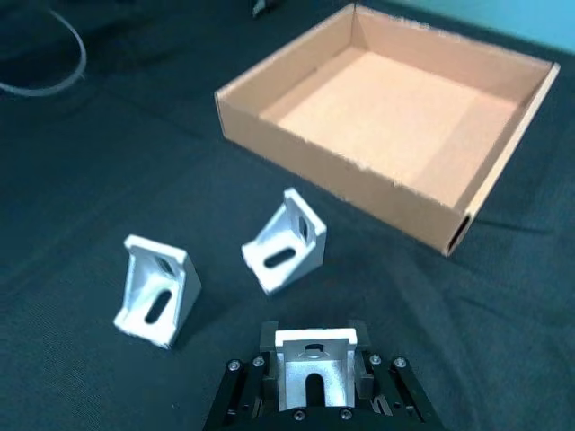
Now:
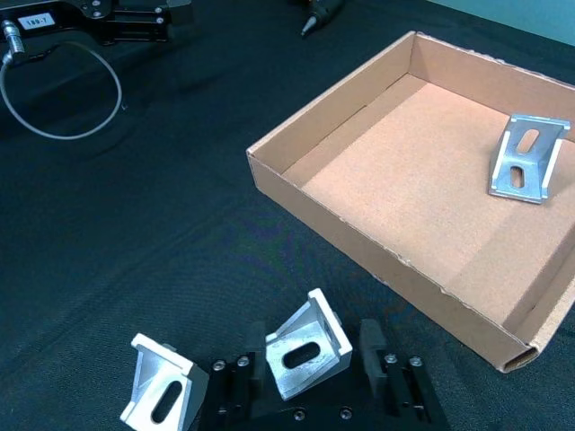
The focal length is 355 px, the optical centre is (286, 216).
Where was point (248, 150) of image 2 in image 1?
[217, 94]
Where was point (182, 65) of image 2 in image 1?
[140, 41]
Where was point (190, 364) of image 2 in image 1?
[184, 253]
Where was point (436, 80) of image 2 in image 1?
[375, 48]
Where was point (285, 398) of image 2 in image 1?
[268, 292]
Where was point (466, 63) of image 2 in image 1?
[398, 32]
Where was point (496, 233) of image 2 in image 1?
[434, 158]
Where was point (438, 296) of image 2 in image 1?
[393, 192]
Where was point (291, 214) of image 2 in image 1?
[258, 154]
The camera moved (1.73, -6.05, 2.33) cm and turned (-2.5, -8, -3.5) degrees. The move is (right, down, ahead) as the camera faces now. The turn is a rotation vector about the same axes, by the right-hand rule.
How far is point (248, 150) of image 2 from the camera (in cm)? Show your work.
In image 1: (217, 94)
Lens distortion: small
Without the rotation = (217, 94) rotated by (2.5, 8, 3.5) degrees = (275, 76)
Shift in y = 76 − 150 = -74 px
Pixels from centre = 76 − 216 = -140 px
Depth = (focal length × move down − pixels from centre × move ahead) ÷ shift = (355 × (-6.05) − (-140) × 2.33) ÷ (-74) = (-2147.75 − (-326.2)) ÷ (-74) = -1821.55 ÷ (-74) = 24.6 cm
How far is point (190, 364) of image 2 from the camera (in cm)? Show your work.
In image 1: (184, 253)
Lens distortion: small
Without the rotation = (184, 253) rotated by (2.5, 8, 3.5) degrees = (235, 232)
Shift in y = 232 − 364 = -132 px
Pixels from centre = 232 − 216 = 16 px
Depth = (focal length × move down − pixels from centre × move ahead) ÷ shift = (355 × (-6.05) − 16 × 2.33) ÷ (-132) = (-2147.75 − 37.28) ÷ (-132) = -2185.03 ÷ (-132) = 16.6 cm
